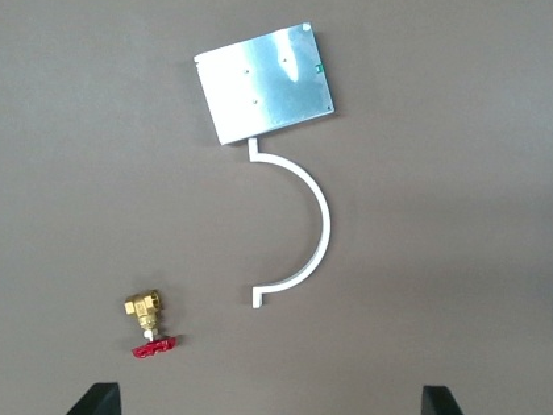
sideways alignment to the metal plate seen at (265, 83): left by 31 mm
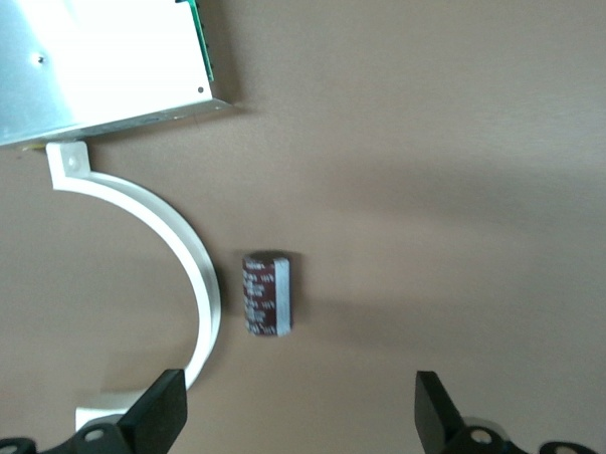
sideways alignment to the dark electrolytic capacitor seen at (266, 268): left by 23 mm
